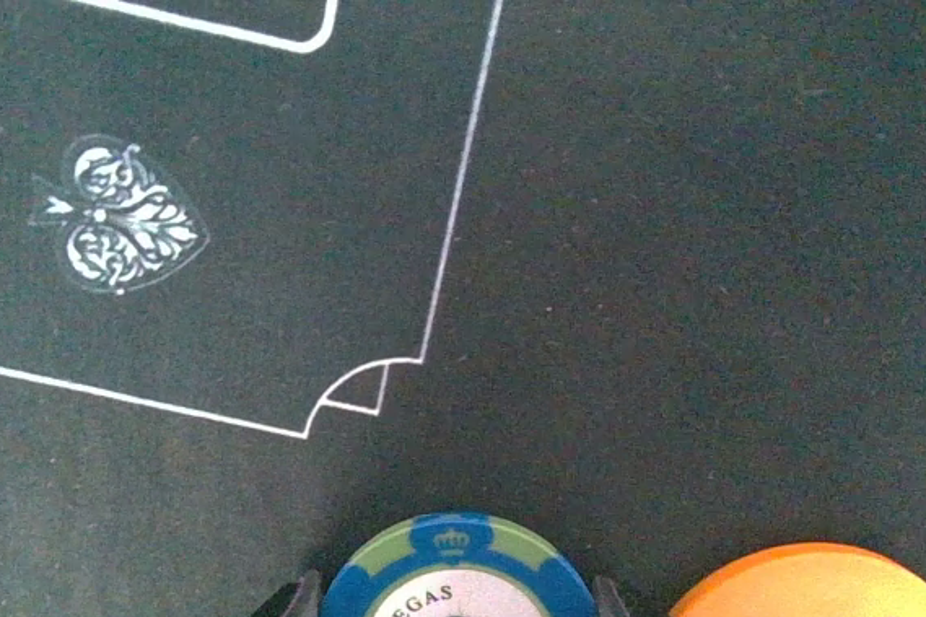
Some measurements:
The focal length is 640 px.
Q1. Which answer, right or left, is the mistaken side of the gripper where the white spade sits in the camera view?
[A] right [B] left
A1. A

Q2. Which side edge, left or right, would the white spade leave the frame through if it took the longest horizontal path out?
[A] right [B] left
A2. A

